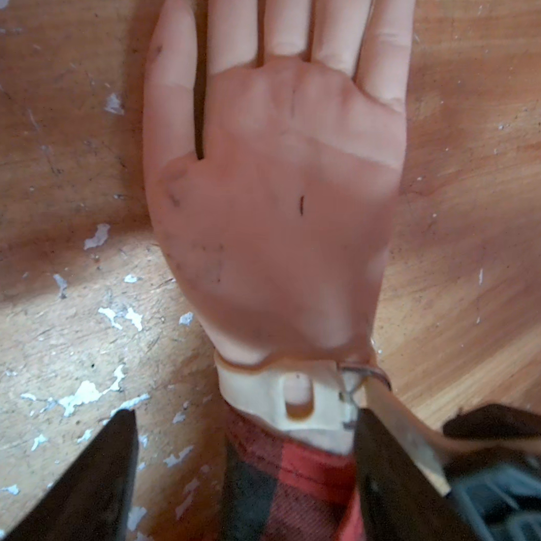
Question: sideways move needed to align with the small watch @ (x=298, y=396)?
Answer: 2.0 centimeters right.

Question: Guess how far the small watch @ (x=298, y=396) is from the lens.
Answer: Depth: 12.3 centimeters.

